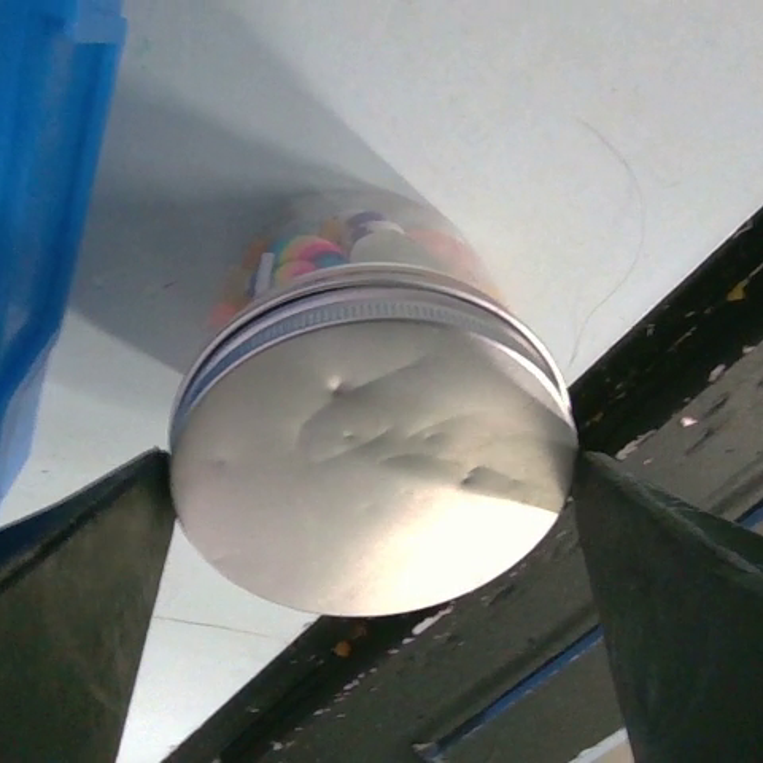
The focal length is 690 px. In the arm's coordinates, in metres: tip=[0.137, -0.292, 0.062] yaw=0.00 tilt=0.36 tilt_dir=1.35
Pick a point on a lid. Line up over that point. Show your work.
Lid: at (374, 441)
Where the gripper would land: (375, 464)
Offset right in the picture: about -0.001 m
Offset up in the picture: about 0.016 m
Picture right, in the arm's axes = (cos(yaw), sin(yaw)) = (cos(0.00), sin(0.00)) = (1.000, 0.000)
Picture up, in the arm's axes = (-sin(yaw), cos(yaw)) = (0.000, 1.000)
Move = offset right * picture right + offset up * picture up = -0.001 * (1.000, 0.000) + 0.016 * (0.000, 1.000) = (-0.001, 0.016) m
Goal = tip + move = (0.137, -0.292) + (-0.001, 0.016) = (0.136, -0.276) m
Length of the move = sqrt((-0.001)^2 + 0.016^2) = 0.016 m
Lined up to begin with (within 0.02 m)? 0.016 < 0.02, so yes
